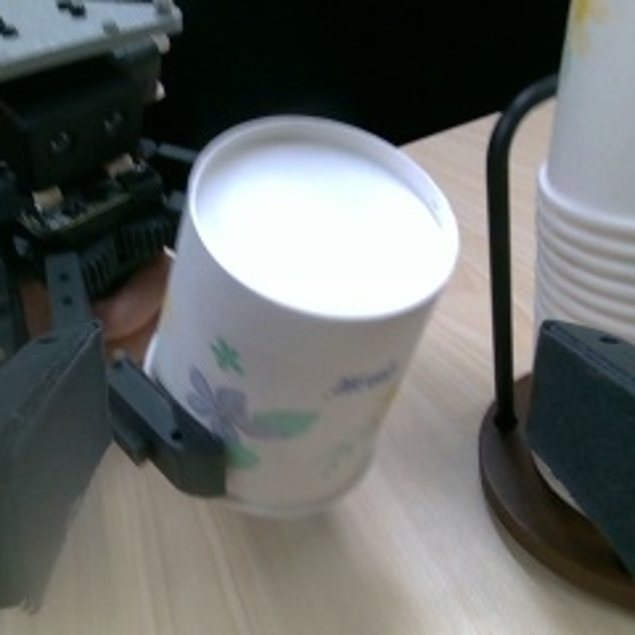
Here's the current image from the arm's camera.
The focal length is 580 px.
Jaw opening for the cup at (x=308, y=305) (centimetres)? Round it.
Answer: Approx. 5 centimetres.
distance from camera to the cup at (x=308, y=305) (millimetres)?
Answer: Approx. 103 millimetres.
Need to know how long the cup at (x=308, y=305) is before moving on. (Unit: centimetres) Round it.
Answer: Approx. 8 centimetres.
